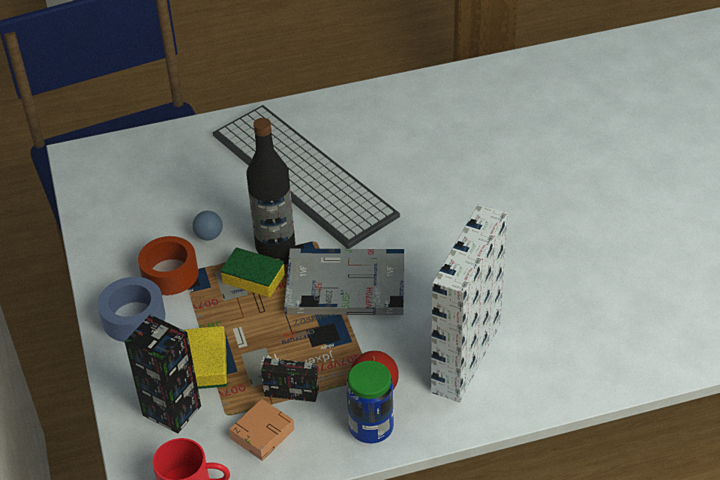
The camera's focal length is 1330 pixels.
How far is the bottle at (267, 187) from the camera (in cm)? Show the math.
Real size ~ 7.4 cm
Opposite edges: (248, 190), (289, 185)
Size in the image = sqrt((289 - 248)**2 + (190 - 185)**2) = 41 px
Depth = focal length * real size / size in the image = 1330 * 7.4 / 41 = 240.0 cm
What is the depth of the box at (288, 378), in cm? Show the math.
Real size ~ 9.4 cm
Opposite edges: (262, 376), (317, 382)
Size in the image = sqrt((317 - 262)**2 + (382 - 376)**2) = 55 px
Depth = focal length * real size / size in the image = 1330 * 9.4 / 55 = 227.3 cm
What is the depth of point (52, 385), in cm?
349.5
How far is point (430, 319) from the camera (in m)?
2.38
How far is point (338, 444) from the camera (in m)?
2.19
